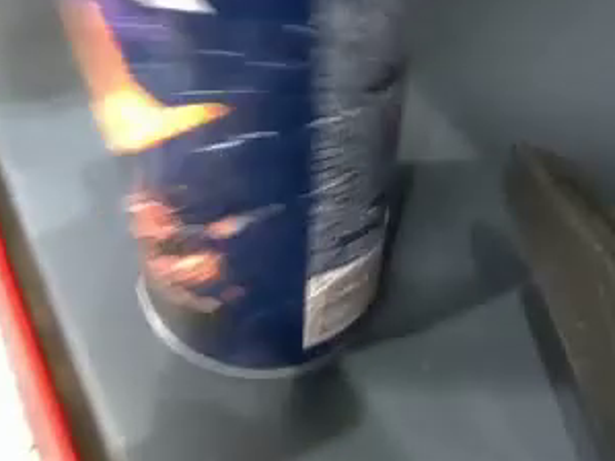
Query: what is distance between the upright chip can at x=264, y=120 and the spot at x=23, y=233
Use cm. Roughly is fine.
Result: 13 cm
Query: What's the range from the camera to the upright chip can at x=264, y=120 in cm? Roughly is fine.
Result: 10 cm
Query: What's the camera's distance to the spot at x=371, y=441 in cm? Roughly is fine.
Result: 17 cm
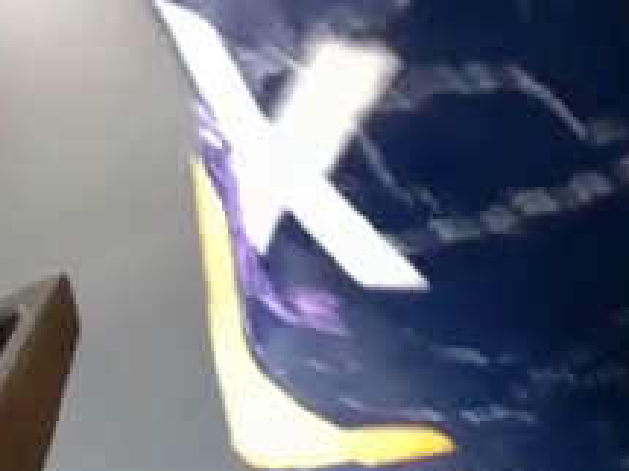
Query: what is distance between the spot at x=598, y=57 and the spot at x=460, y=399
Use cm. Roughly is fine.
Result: 3 cm
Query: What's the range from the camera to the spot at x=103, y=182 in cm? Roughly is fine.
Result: 25 cm
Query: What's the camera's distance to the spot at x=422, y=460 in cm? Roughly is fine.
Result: 7 cm
